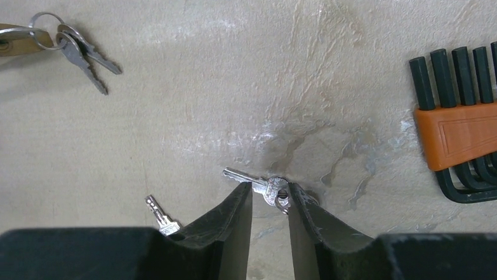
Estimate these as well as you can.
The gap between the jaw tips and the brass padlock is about 15.9 centimeters.
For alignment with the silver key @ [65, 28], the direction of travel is left.
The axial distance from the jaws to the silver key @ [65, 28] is 7.1 centimeters.
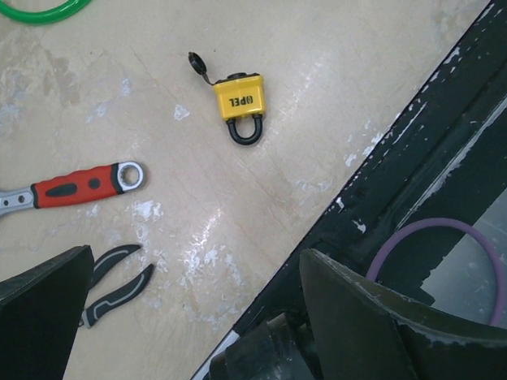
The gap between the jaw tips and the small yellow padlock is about 22.4 centimeters.
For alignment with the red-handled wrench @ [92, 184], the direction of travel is left.
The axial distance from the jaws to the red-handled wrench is 18.0 centimeters.
